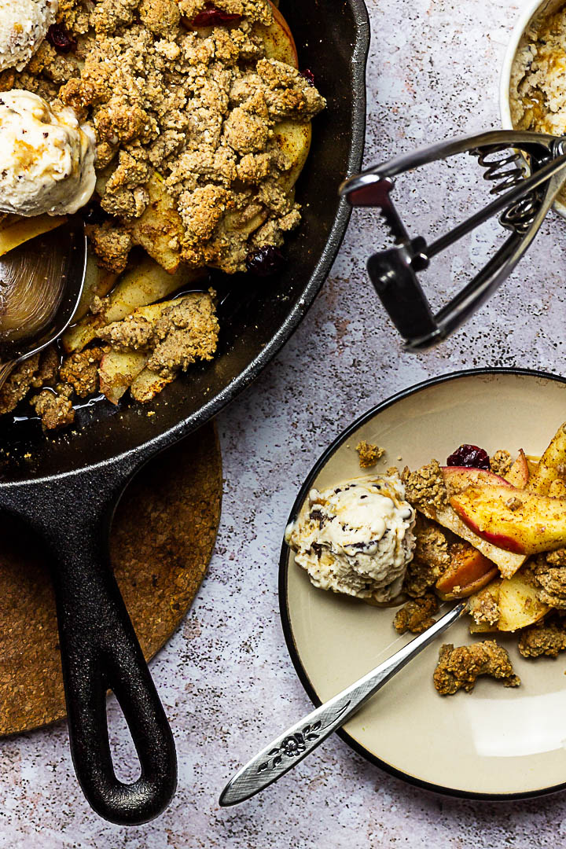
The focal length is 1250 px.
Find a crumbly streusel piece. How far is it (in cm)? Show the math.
Location: (170, 335)
Edge pixels: (111, 345), (218, 326)
Apparent size = √((218 − 111)² + (345 − 326)²) = 109 px
Physical size ≈ 4.5 cm
Distance from the camera = focal length × physical size / apparent size = 1250 × 4.5 / 109 = 51.6 cm
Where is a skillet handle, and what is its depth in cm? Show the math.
Location: (98, 672)
Edge pixels: (73, 530), (139, 823)
Apparent size = √((139 − 73)² + (823 − 530)²) = 300 px
Physical size ≈ 11.9 cm
Distance from the camera = focal length × physical size / apparent size = 1250 × 11.9 / 300 = 49.6 cm
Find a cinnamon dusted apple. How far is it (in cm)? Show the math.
Location: (446, 516)
Edge pixels: (404, 468), (514, 572)
Apparent size = √((514 − 404)² + (572 − 468)²) = 151 px
Physical size ≈ 6.4 cm
Distance from the camera = focal length × physical size / apparent size = 1250 × 6.4 / 151 = 53.0 cm
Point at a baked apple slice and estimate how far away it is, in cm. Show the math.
Location: (470, 478)
Edge pixels: (442, 476), (512, 485)
Apparent size = √((512 − 442)² + (485 − 476)²) = 71 px
Physical size ≈ 3.0 cm
Distance from the camera = focal length × physical size / apparent size = 1250 × 3.0 / 71 = 52.8 cm
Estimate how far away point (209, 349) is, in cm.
52.3
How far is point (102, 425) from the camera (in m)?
0.540
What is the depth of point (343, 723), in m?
0.539
